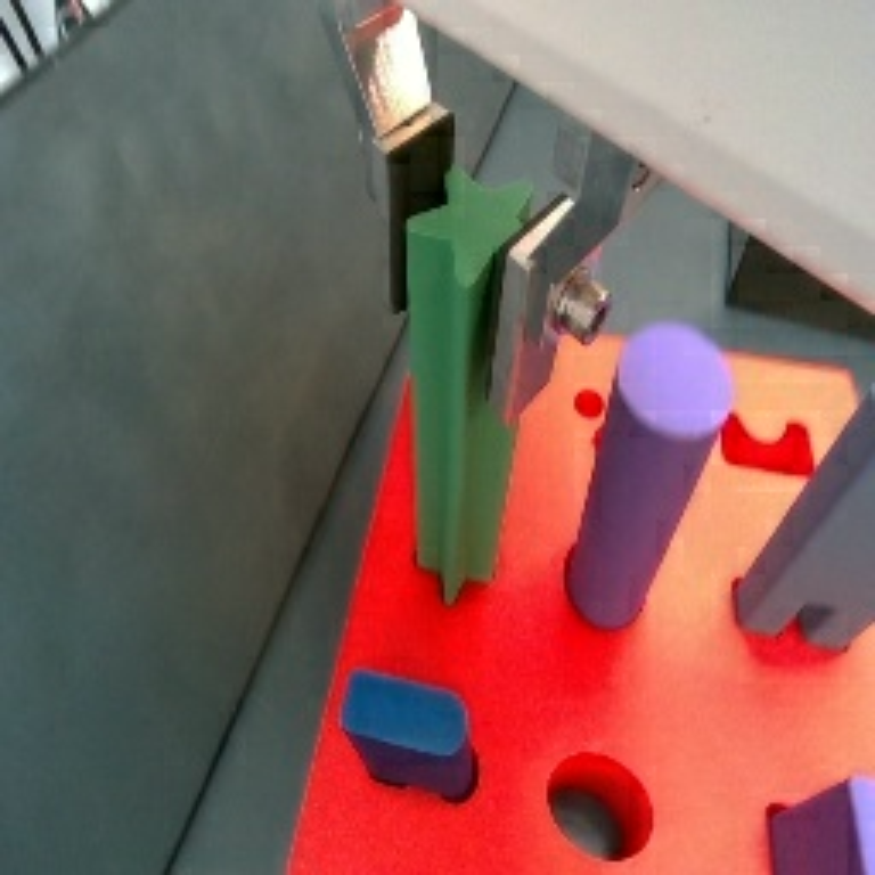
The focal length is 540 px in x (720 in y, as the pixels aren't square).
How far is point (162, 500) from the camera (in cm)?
25.6
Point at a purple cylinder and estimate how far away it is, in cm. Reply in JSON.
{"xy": [671, 387], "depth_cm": 15.3}
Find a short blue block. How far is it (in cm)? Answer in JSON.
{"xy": [408, 733], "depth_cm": 16.4}
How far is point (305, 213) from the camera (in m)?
0.335
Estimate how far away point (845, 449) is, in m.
0.158
